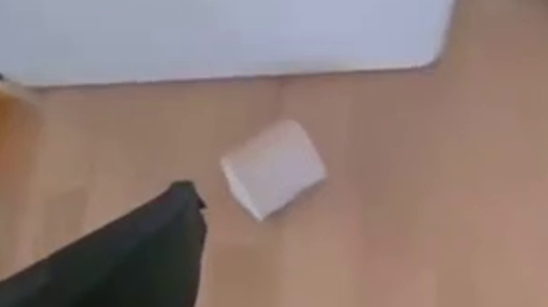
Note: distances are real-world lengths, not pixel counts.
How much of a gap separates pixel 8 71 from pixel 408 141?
0.29m

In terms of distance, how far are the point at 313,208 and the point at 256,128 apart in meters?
0.07

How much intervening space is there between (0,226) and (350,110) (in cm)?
25.8

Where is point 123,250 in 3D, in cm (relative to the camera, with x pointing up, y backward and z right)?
(-1.3, -8.2, -2.0)

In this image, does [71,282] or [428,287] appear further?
[428,287]

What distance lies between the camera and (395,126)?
39.3 cm

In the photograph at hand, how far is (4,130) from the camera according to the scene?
1.539 feet

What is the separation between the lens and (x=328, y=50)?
0.38 m

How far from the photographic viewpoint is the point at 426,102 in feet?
1.29

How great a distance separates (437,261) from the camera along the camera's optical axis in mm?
357

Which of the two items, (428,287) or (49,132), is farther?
(49,132)

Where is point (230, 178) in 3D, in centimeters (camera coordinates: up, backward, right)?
(-1.4, -36.2, -2.5)

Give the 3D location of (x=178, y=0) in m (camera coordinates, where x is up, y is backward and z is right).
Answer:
(0.084, -0.329, -0.051)

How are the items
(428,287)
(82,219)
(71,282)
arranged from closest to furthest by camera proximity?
(71,282) < (428,287) < (82,219)

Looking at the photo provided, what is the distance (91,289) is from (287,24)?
291 millimetres

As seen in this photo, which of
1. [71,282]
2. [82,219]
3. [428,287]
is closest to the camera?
[71,282]

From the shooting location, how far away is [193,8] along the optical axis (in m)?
0.34

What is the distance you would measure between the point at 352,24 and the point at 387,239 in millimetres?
133

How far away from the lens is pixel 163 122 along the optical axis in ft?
1.44

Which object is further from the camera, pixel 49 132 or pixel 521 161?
pixel 49 132

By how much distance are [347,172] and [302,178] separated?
1.52 inches

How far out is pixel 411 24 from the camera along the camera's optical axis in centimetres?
34.3

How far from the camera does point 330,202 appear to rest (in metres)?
0.39
